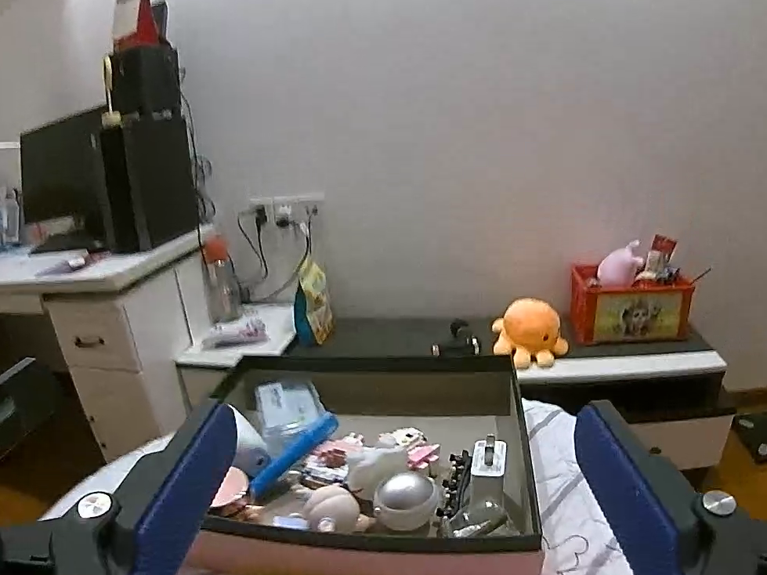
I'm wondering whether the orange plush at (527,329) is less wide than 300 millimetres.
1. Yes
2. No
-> 1
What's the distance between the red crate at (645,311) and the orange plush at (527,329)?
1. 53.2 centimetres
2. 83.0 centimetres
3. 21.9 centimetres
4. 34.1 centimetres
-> 4
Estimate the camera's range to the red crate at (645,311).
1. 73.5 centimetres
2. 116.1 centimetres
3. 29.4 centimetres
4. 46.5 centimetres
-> 2
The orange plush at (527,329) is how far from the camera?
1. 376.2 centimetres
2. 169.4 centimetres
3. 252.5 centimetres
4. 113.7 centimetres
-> 4
